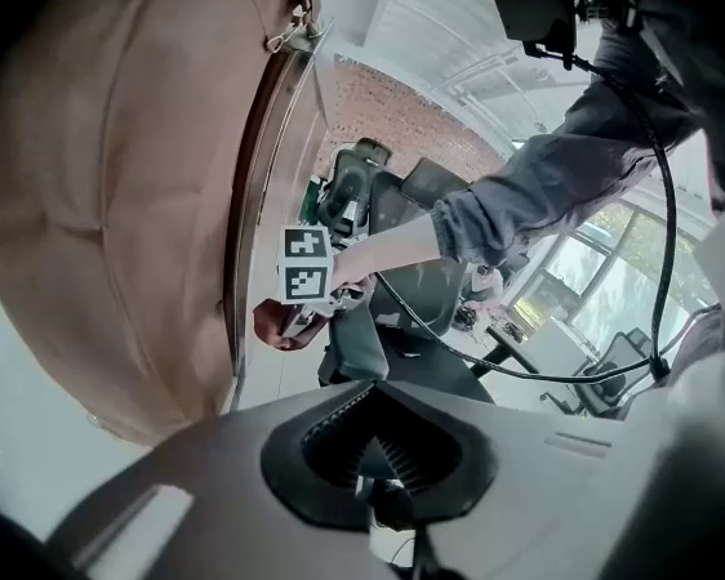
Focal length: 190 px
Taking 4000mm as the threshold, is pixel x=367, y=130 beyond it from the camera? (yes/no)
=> no
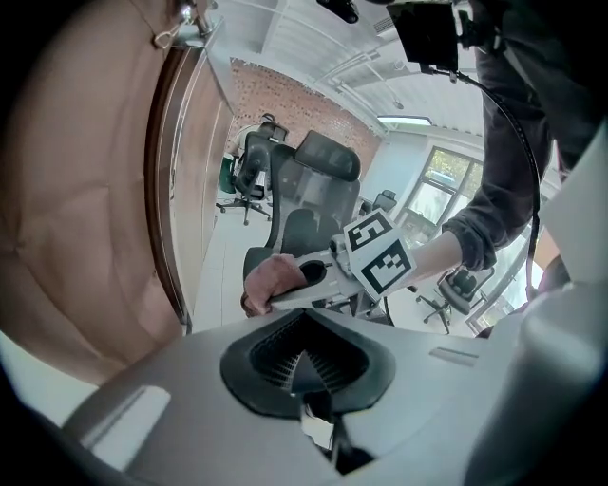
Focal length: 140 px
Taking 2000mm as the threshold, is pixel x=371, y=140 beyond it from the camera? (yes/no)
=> yes
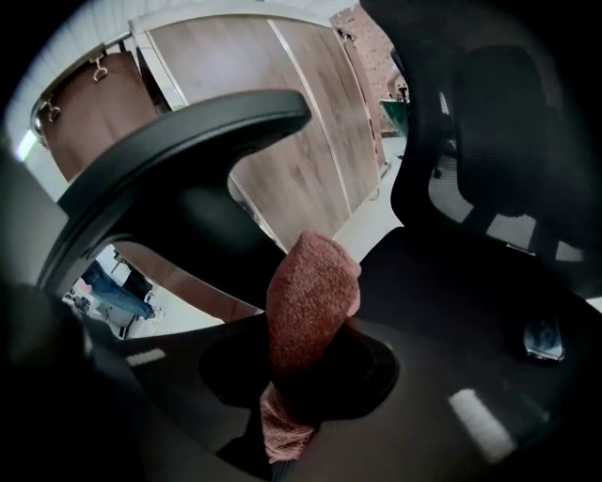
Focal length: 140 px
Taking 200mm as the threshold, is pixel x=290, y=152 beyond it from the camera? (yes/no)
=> yes
